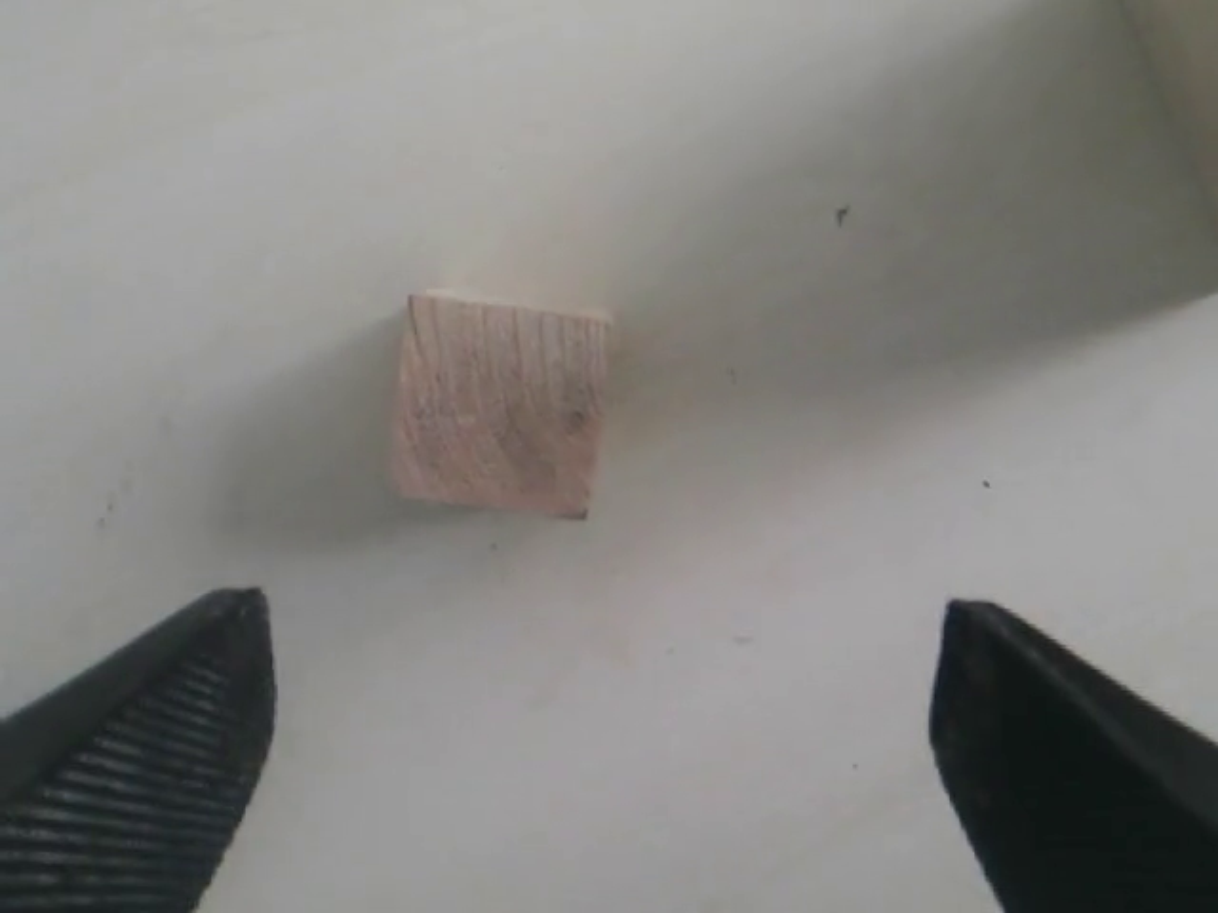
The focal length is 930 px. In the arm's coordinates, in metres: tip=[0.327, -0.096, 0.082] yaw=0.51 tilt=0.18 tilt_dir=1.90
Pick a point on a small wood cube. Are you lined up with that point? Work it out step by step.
Small wood cube: at (501, 385)
Spot straight below the gripper: (598, 468)
Gap right in the picture ≈ -0.020 m
Gap up in the picture ≈ 0.026 m
Picture right, in the arm's axes = (cos(yaw), sin(yaw)) = (cos(0.51), sin(0.51)) = (0.873, 0.488)
Picture up, in the arm's axes = (-sin(yaw), cos(yaw)) = (-0.488, 0.873)
Move = gap right × picture right + gap up × picture up = -0.020 × (0.873, 0.488) + 0.026 × (-0.488, 0.873) = (-0.030, 0.013) m
New position = tip + move = (0.327, -0.096) + (-0.030, 0.013) = (0.297, -0.083) m
Distance to move = √((-0.030)² + 0.013²) = 0.033 m
Lined up (within 0.02 m)? 0.033 ≥ 0.02, so no
